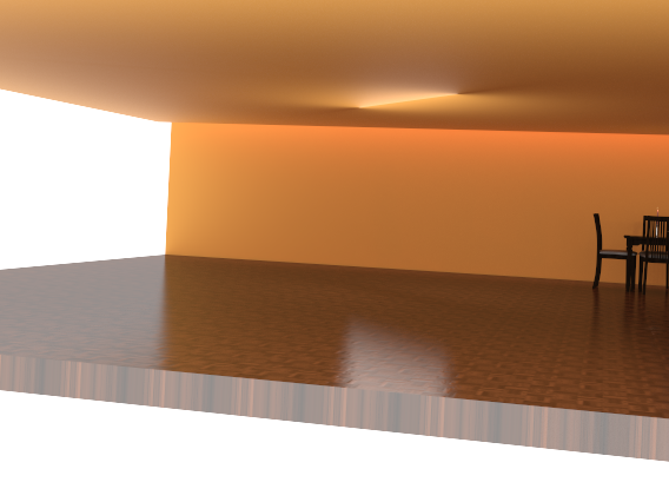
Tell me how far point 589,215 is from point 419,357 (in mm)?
7406

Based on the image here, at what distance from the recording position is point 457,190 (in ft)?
41.9

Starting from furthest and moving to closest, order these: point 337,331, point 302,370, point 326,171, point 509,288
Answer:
1. point 326,171
2. point 509,288
3. point 337,331
4. point 302,370

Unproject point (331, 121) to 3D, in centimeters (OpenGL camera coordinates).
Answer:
(-3, 149, -1199)

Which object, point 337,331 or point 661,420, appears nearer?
point 661,420

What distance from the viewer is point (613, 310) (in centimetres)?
877

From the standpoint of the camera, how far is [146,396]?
475 cm

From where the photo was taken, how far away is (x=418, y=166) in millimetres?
12885

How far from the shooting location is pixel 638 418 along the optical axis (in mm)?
4223

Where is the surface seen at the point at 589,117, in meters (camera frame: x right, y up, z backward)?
(2.44, 1.28, -10.00)

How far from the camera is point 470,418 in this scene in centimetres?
439

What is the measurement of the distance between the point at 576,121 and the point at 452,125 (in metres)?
1.61

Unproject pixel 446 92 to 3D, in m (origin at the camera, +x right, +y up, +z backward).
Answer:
(0.91, 1.27, -8.37)

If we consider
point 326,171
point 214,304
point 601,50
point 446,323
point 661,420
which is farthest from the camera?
point 326,171

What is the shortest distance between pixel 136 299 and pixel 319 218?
5677 mm

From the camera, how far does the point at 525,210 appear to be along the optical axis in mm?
12580

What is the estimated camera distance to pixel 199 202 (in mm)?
13613

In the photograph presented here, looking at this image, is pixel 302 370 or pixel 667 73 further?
pixel 667 73

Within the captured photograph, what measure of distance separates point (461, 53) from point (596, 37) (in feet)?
3.26

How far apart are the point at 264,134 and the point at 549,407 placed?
9.46 m

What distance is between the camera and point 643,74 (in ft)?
22.4

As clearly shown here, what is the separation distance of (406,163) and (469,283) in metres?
2.36
